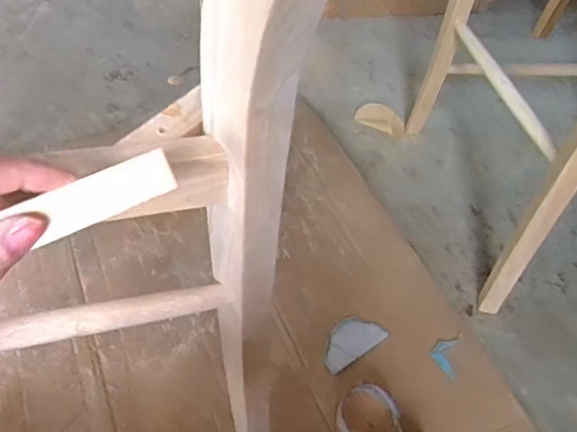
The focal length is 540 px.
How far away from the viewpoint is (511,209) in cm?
102.0

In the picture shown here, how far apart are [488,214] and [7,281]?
85.2cm

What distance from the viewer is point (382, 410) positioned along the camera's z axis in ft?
2.36

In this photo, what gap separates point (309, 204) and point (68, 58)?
692 millimetres

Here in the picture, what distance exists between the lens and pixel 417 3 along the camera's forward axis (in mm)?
1421

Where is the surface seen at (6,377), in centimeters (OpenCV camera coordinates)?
(-40.0, 22.8, 76.0)

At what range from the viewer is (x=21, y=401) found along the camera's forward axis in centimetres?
74.2

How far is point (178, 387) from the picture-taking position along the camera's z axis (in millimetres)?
780

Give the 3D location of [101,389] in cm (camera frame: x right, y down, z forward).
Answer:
(-26.6, 24.7, 76.3)

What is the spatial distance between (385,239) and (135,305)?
2.000ft

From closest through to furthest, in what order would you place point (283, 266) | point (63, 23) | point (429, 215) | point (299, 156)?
1. point (283, 266)
2. point (429, 215)
3. point (299, 156)
4. point (63, 23)

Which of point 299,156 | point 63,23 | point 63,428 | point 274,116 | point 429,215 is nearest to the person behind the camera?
point 274,116

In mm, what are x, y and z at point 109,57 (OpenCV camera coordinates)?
(-425, -377, 1273)

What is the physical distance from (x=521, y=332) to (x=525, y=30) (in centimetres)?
92.8

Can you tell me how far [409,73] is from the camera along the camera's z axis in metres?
1.35

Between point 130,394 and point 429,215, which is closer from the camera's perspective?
point 130,394

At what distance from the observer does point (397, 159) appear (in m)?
1.12

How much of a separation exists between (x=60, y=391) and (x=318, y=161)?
0.65 meters

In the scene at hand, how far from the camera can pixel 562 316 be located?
2.964 ft

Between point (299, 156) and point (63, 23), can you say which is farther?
point (63, 23)

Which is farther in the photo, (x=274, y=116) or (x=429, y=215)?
(x=429, y=215)

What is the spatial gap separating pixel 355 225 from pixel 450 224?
189 millimetres

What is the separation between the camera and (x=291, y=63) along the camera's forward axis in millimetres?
252
